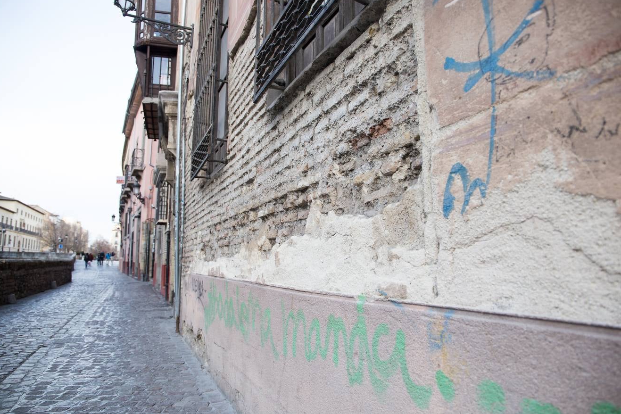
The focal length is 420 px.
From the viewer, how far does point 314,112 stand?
2.76 metres

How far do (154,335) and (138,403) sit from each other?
12.1ft

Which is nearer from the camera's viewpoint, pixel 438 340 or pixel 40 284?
pixel 438 340

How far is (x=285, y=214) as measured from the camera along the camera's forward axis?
10.3 ft

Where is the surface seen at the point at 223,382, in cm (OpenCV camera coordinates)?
(-91, 183, 438)

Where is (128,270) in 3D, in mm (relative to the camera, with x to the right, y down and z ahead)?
(-14385, 5001, 33209)

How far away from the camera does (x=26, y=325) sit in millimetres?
8305

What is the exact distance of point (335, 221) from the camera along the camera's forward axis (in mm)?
2398

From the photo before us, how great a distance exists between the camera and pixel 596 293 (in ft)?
3.40

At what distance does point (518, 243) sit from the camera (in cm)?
125

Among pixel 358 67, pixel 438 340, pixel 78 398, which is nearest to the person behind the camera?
pixel 438 340

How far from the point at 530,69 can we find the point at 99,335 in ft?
26.5

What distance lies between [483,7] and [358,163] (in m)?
0.98

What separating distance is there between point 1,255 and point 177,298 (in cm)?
1764

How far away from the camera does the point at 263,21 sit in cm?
392

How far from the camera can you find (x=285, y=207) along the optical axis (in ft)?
10.2

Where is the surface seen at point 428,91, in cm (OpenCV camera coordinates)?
(47, -46, 169)

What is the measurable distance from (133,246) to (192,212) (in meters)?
26.9

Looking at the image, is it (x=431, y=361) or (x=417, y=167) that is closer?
(x=431, y=361)

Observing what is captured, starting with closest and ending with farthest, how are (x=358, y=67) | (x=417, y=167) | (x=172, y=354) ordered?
1. (x=417, y=167)
2. (x=358, y=67)
3. (x=172, y=354)

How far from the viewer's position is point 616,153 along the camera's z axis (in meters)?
1.02

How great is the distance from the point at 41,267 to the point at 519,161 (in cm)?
1769

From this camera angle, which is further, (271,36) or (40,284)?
(40,284)
